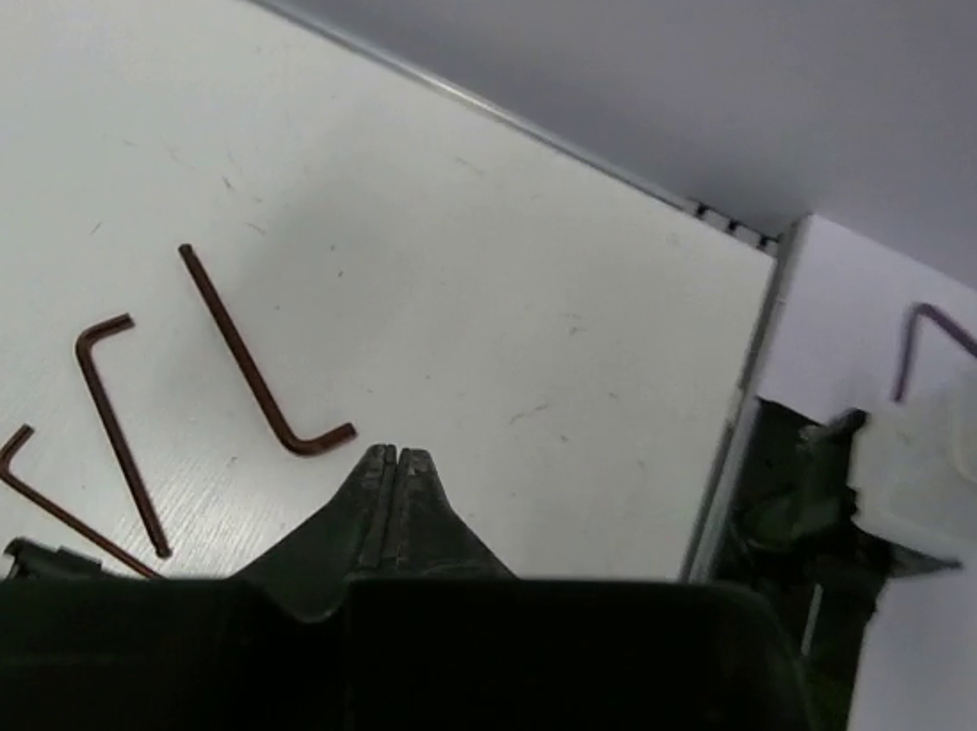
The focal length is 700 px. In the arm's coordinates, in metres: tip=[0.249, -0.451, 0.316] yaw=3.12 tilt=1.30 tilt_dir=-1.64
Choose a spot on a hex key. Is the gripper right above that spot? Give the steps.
Hex key: at (301, 445)
Spot straight below the gripper: (330, 606)
Gap right in the picture ≈ -0.024 m
Gap up in the picture ≈ 0.099 m
Picture right, in the arm's axes = (cos(yaw), sin(yaw)) = (cos(3.12), sin(3.12)) = (-1.000, 0.022)
Picture up, in the arm's axes = (-sin(yaw), cos(yaw)) = (-0.022, -1.000)
Move = gap right × picture right + gap up × picture up = -0.024 × (-1.000, 0.022) + 0.099 × (-0.022, -1.000) = (0.022, -0.100) m
Target = tip + move = (0.249, -0.451) + (0.022, -0.100) = (0.271, -0.551) m
Length of the move = √(0.022² + (-0.100)²) = 0.102 m
Lined up (within 0.02 m)? 0.102 ≥ 0.02, so no
